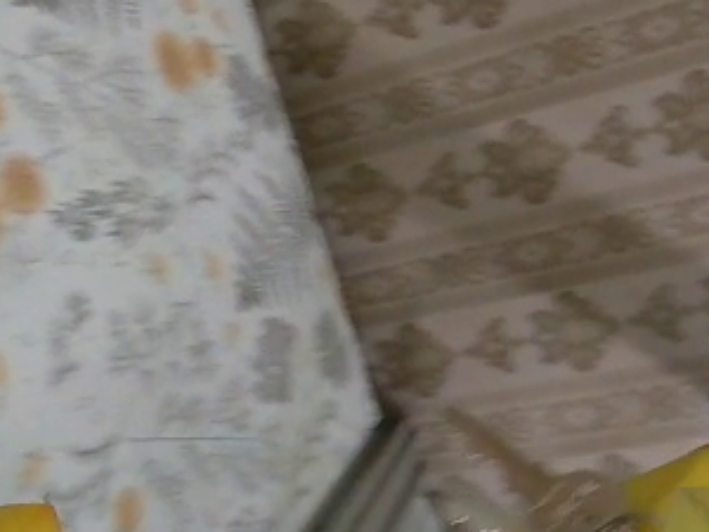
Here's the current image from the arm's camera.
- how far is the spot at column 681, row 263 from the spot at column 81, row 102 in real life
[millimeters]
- 456 mm.
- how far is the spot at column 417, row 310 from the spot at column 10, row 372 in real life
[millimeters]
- 426 mm.
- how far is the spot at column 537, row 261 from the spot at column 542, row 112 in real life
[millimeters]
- 118 mm.
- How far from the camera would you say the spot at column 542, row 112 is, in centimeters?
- 69.7 cm.
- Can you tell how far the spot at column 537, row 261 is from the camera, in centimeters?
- 73.1 cm.
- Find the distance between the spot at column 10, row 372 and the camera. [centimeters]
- 39.9 cm.
